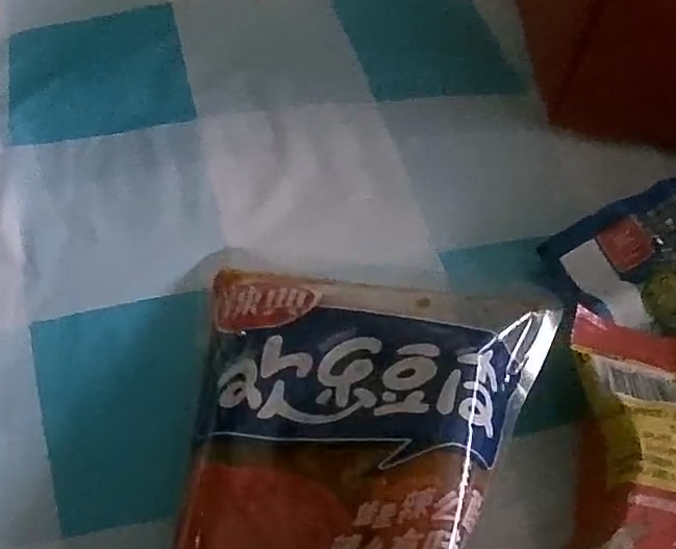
From the camera's point of view, how much farther is the point at (x=182, y=63) than the point at (x=554, y=524)?
A. 0.029m
B. 0.059m
B
Can you tell how far the blue-red packet located at (x=354, y=479) is from the camera?
A. 0.138m
B. 0.284m
C. 0.032m
D. 0.067m
A
Is the distance from the camera to the point at (x=26, y=522) greater than the distance to the point at (x=671, y=185)?
A. No
B. Yes
A
Tell me how far into the scene the point at (x=183, y=169) sits, measured from the camera.
A. 0.217m
B. 0.413m
A
Estimate depth: the point at (x=255, y=15).
A. 0.256m
B. 0.121m
A
